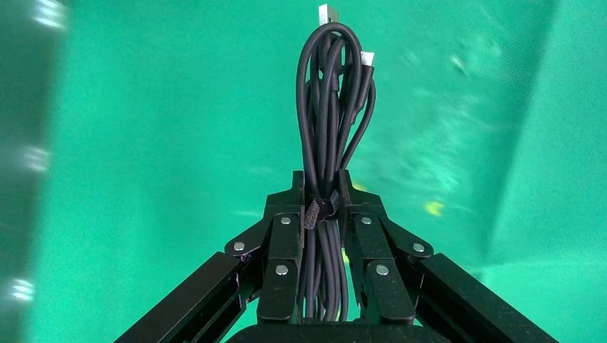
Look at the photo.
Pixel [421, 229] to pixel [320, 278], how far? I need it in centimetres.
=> 12.7
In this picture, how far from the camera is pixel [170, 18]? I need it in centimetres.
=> 28.8
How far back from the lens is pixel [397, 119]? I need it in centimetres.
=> 25.0
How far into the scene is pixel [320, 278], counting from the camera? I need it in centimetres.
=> 16.1
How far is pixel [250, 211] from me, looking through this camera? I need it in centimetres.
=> 28.7
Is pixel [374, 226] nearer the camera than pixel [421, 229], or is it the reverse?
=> pixel [374, 226]
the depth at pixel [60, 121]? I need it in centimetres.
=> 32.9
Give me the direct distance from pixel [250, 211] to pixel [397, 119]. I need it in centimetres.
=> 15.2
